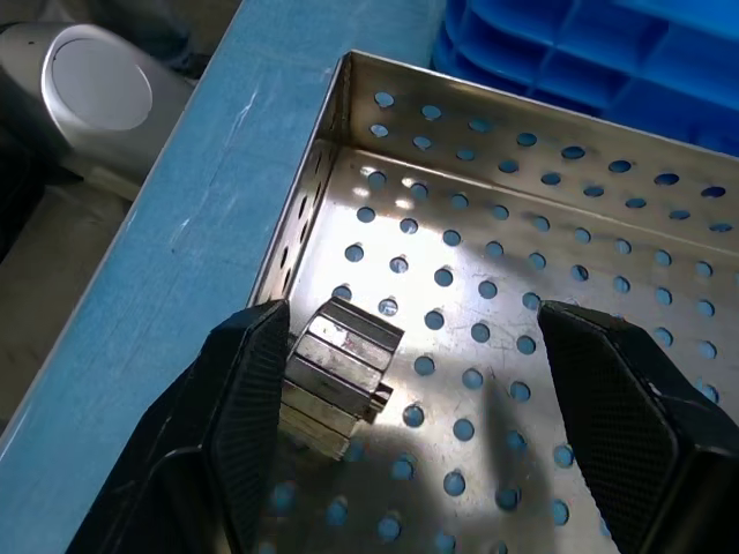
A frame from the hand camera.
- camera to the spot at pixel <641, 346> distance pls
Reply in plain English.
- From the look of it, the spot at pixel <641, 346> is 0.074 m from the camera.
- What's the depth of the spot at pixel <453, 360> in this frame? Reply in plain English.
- Relative to the camera, the spot at pixel <453, 360> sits at a depth of 0.133 m.
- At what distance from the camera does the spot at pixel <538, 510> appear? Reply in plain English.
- The spot at pixel <538, 510> appears at a camera distance of 0.120 m.
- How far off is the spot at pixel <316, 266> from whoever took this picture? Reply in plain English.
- The spot at pixel <316, 266> lies at roughly 0.141 m from the camera.
